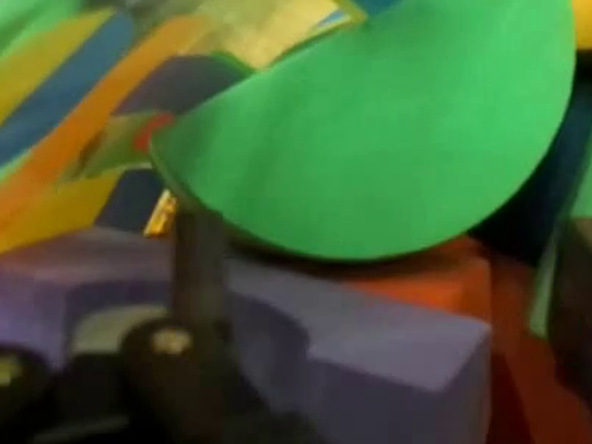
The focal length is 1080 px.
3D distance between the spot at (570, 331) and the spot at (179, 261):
0.06 metres
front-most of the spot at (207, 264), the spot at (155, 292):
the spot at (207, 264)
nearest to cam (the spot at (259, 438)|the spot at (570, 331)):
the spot at (259, 438)
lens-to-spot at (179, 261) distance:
0.15 metres
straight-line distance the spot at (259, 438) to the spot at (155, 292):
0.07 metres
